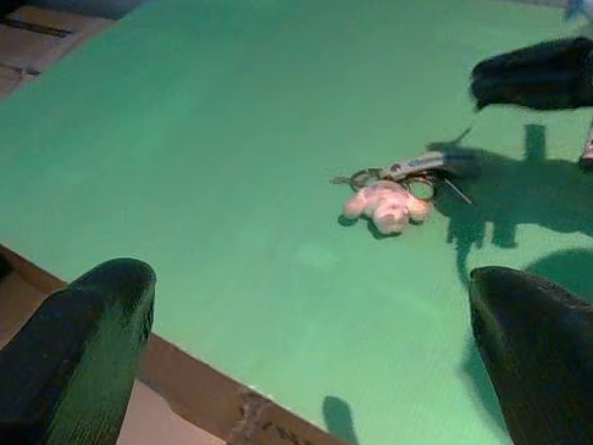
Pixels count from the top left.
### Where in the image can you see the small pale plush figure charm? It may not be in the frame, in which case answer "N/A".
(382, 206)

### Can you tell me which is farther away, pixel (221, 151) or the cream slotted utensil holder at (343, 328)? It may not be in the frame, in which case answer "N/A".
N/A

### Where along the depth axis is pixel (411, 365), counting from the camera?
264 millimeters

